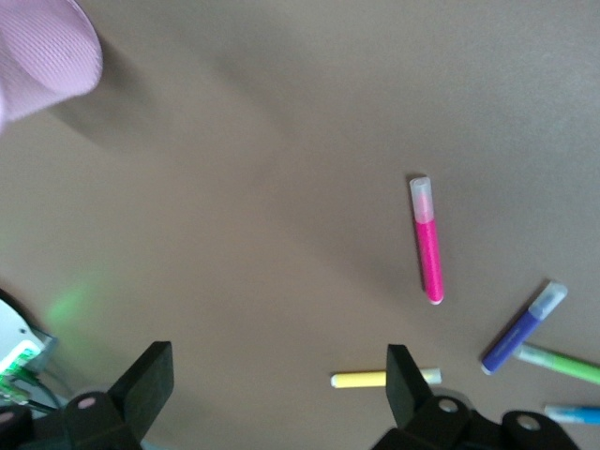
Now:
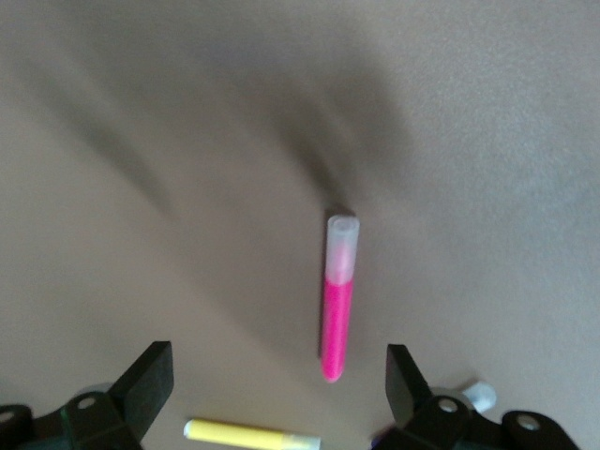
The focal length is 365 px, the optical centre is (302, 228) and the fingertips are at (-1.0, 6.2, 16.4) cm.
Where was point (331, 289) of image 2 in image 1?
[421, 226]
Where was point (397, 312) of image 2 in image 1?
[472, 236]
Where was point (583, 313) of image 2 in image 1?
out of view
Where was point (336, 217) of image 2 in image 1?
[414, 179]
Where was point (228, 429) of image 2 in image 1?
[363, 375]
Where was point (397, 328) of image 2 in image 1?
[475, 249]
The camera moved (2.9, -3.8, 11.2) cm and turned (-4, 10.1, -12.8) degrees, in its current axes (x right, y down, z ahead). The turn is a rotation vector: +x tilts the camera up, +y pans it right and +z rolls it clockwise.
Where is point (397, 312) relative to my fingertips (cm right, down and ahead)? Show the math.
Match in image 1: (472, 236)
Lens distortion: small
With the camera's turn undone = (472, 236) rotated by (4, -10.1, 12.8) degrees = (396, 239)
Shift in y = 239 − 312 = -73 px
Pixels from centre = 239 − 228 = 11 px
Depth = (focal length × move down − pixels from centre × move ahead) / shift = (365 × (-3.8) − 11 × 11.2) / (-73) = (-1387 − 123.2) / (-73) = -1510.2 / (-73) = 20.7 cm
Right of the camera = (x − centre x) × depth / focal length = (397 − 302) × 20.7 / 365 = 5.4 cm
Down from the camera = (y − centre y) × depth / focal length = (312 − 228) × 20.7 / 365 = 4.8 cm
Offset = (right, down, depth) − fingertips = (5.4, 4.8, 20.7) − (-1.0, 6.2, 16.4) = (6.4, -1.4, 4.3) cm
Between the fingers? no
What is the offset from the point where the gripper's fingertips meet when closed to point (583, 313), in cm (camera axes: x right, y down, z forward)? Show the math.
Match in image 1: out of view, so can't triangulate
Depth by eye ≈ 19.1 cm
Right of the camera ≈ 14.9 cm
Down from the camera ≈ 4.5 cm
Offset = (right, down, depth) − fingertips = (14.9, 4.5, 19.1) − (-1.0, 6.2, 16.4) = (15.9, -1.7, 2.7) cm
Between the fingers? no
